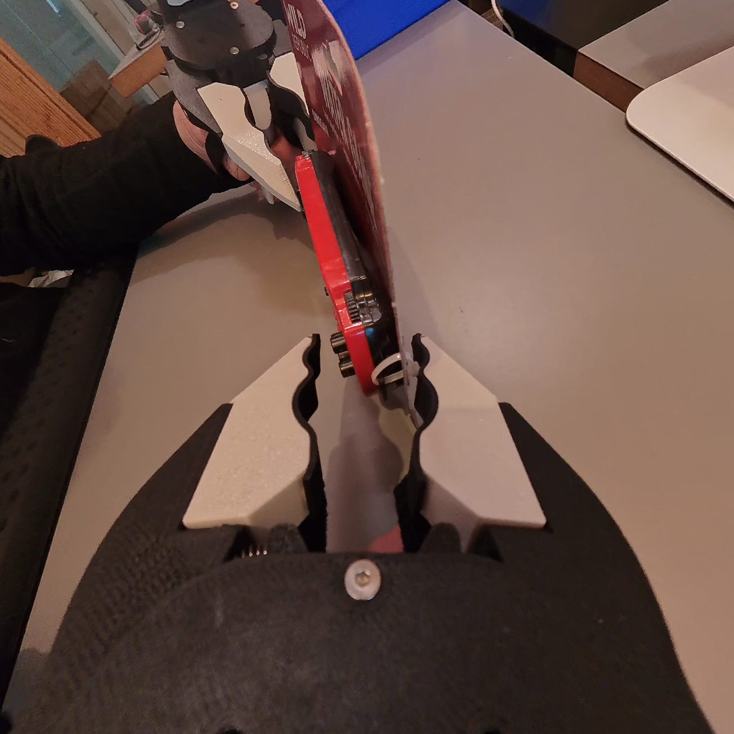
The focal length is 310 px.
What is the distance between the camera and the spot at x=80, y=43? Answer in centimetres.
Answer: The depth is 293.1 cm.
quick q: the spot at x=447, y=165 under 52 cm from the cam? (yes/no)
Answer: yes
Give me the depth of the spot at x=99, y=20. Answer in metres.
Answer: 3.075 m, roughly.
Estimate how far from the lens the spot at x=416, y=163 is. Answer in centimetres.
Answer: Roughly 27.7 cm.
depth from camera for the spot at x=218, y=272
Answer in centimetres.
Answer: It's roughly 32.4 cm from the lens.
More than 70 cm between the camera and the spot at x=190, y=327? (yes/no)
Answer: no
